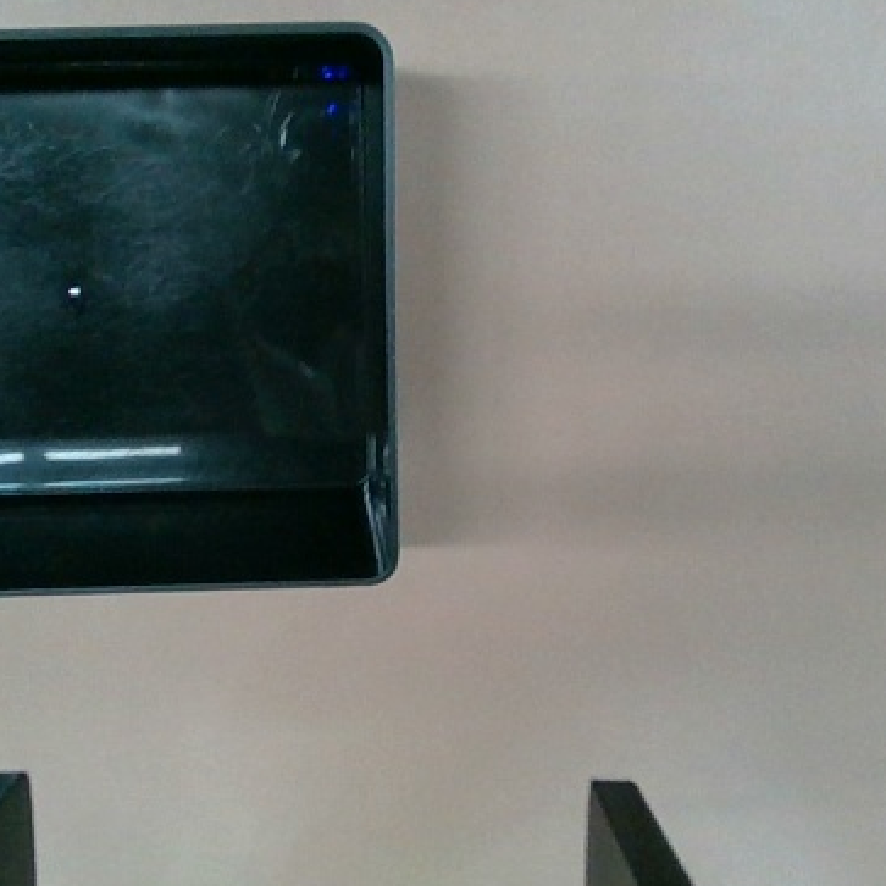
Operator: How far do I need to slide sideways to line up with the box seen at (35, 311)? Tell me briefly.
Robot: 16.3 centimetres left, more or less.
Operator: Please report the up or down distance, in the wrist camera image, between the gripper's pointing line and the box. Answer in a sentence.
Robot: Nudge it 9.8 centimetres up.
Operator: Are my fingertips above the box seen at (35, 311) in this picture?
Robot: No.
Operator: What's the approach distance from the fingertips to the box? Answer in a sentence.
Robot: I'd say 33.1 centimetres.
